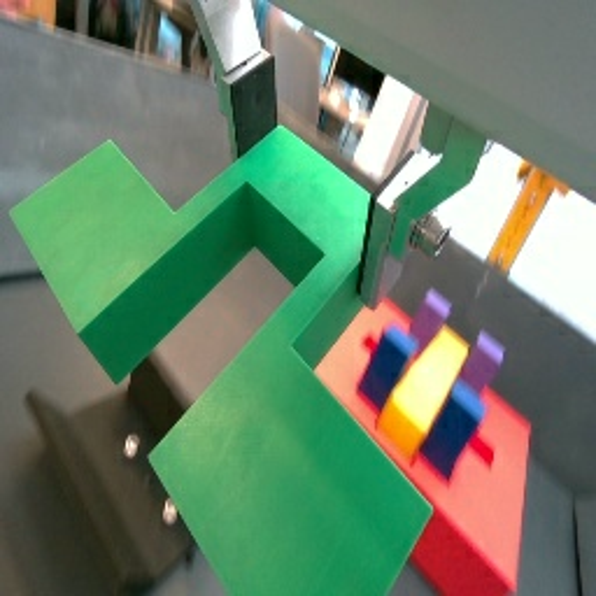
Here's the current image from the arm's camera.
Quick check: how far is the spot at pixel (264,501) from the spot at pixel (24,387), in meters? 0.283 m
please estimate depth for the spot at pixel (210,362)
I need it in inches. 15.3 in
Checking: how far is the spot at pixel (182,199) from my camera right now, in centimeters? 51.7 cm
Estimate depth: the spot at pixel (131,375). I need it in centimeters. 30.7 cm
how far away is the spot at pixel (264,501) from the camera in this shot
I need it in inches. 3.5 in
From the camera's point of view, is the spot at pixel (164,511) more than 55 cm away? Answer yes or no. no
